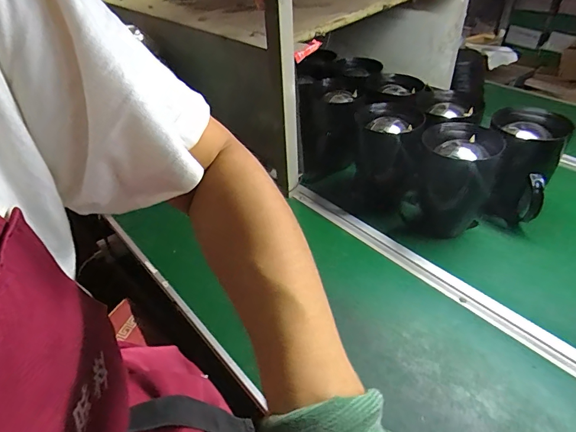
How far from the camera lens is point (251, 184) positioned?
27.7 centimetres

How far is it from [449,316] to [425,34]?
2.597ft

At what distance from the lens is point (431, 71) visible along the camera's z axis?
108.5 cm

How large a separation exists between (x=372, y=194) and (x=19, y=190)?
0.675 m

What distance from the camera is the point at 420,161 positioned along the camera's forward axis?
71.6cm

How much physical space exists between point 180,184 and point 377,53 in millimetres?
1095

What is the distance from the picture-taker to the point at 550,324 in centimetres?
62.9

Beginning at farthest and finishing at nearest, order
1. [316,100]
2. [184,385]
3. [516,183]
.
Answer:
[316,100]
[516,183]
[184,385]

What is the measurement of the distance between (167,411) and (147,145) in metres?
0.268

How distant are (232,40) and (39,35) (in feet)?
2.333

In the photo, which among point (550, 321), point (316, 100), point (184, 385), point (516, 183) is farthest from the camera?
point (316, 100)

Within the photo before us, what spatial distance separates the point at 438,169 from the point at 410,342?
30.6cm

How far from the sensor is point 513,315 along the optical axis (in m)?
0.599

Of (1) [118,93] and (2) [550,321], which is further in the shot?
(2) [550,321]

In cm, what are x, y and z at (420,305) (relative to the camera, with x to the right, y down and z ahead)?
(21.0, 14.1, 62.9)

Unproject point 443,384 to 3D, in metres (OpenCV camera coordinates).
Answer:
(0.207, 0.224, 0.527)

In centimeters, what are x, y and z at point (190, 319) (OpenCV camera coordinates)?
(-15.6, 16.4, 63.0)

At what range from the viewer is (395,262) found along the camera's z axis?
27.92 inches

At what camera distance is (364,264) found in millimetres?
711

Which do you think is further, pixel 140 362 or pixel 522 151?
pixel 522 151

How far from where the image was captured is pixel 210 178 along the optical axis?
284mm

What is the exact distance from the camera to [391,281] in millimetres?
675

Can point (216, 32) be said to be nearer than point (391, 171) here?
No
